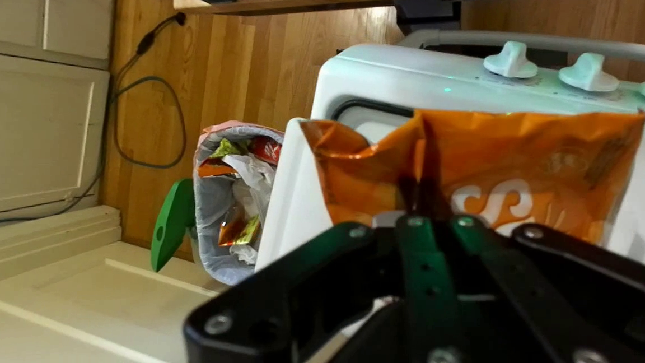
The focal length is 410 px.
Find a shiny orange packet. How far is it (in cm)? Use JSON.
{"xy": [527, 167], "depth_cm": 16.0}
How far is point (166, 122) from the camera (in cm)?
157.9
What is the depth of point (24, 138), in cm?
137.1
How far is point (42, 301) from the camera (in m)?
1.18
